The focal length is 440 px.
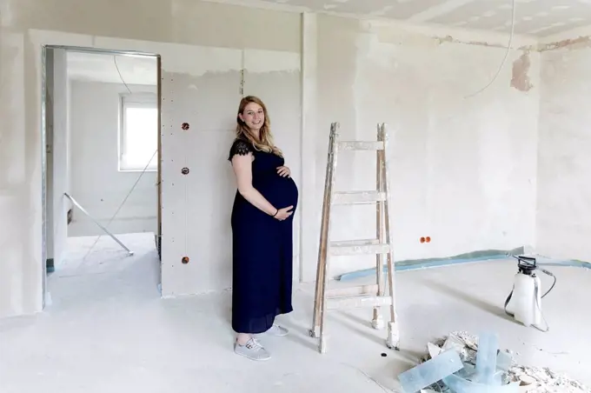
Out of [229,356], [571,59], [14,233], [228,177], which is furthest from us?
[571,59]

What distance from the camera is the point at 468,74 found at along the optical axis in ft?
14.9

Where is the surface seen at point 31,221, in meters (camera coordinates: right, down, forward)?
(-1.86, 0.17, 3.13)

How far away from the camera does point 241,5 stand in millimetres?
3580

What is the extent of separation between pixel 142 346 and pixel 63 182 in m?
2.71

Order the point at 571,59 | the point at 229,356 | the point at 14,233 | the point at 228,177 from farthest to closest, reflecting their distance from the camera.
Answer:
the point at 571,59, the point at 228,177, the point at 14,233, the point at 229,356

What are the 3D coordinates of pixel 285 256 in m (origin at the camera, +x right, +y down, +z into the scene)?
(-0.06, 0.35, 2.62)

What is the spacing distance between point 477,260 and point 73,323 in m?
3.85

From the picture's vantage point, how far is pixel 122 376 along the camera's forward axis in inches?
90.1

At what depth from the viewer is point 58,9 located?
310cm

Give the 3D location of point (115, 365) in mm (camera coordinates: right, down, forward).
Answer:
(-977, 916, 2402)

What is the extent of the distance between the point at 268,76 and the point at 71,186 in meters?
5.55

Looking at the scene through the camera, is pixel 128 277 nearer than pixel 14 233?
No

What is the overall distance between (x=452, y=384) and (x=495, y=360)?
0.85 ft

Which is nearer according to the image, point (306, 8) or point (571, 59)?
point (306, 8)

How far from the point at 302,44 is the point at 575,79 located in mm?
2877

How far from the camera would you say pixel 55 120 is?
4.36 metres

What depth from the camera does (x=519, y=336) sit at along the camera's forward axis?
2.80 metres

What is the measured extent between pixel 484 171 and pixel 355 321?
258 centimetres

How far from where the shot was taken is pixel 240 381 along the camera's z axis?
2.23m

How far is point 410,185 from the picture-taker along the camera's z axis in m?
4.38

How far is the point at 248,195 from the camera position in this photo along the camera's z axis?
7.86ft

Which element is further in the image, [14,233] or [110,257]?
[110,257]
